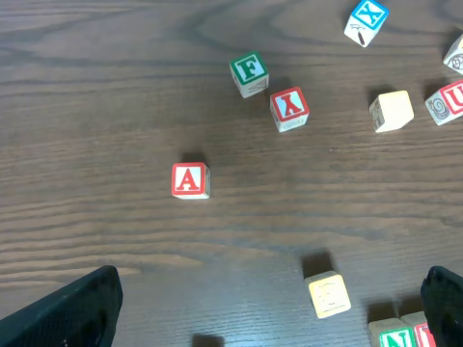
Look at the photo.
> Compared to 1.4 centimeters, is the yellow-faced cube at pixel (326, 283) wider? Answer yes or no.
Yes.
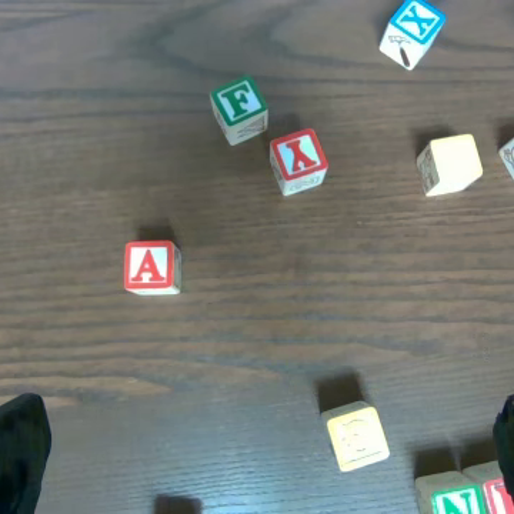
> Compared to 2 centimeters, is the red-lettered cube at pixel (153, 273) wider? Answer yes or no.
Yes.
